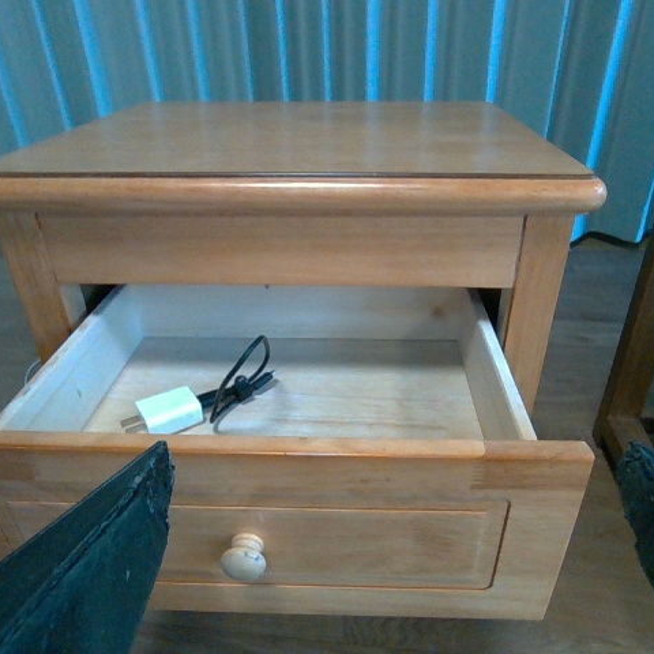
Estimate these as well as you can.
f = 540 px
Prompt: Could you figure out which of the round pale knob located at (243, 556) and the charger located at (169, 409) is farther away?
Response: The charger.

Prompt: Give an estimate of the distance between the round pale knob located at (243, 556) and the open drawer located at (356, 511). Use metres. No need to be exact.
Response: 0.07 m.

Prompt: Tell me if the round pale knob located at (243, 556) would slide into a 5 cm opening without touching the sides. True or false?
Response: True.

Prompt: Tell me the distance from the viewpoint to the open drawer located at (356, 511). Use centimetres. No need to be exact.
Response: 30 cm.

